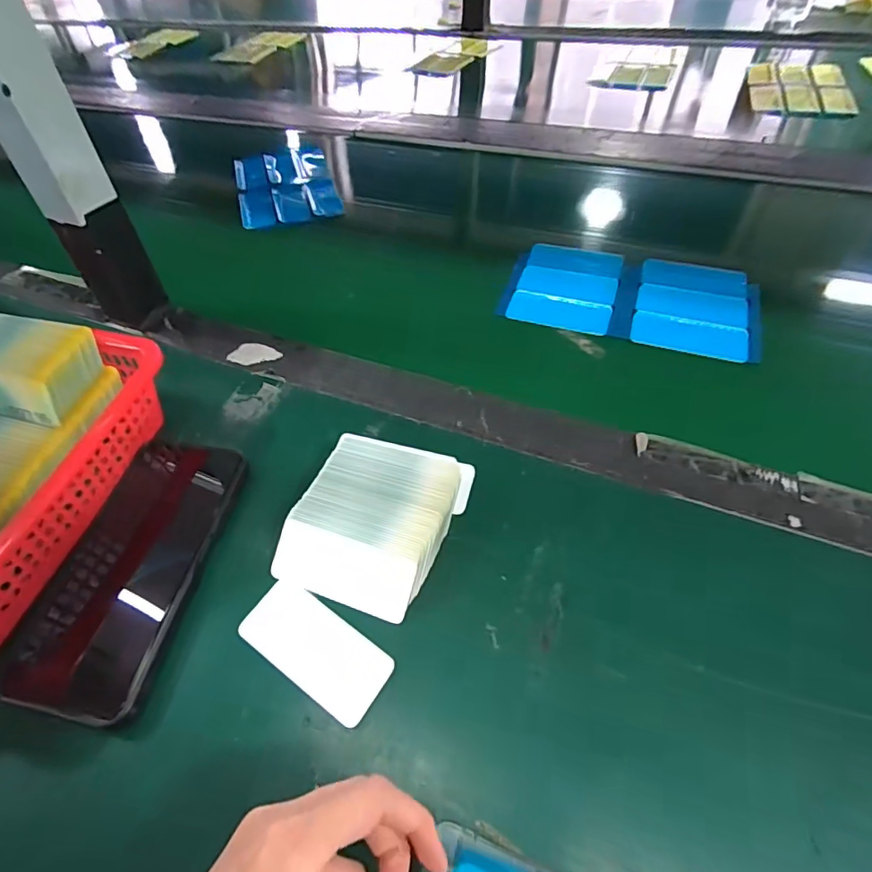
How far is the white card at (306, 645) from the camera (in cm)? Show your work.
Edges: (259, 601), (375, 698)
Physical size ~ 7.9 cm
Apparent size = sqrt((375 - 259)**2 + (698 - 601)**2) = 151 px
Focal length ~ 500 px
Depth = focal length * physical size / apparent size = 500 * 7.9 / 151 = 26.2 cm
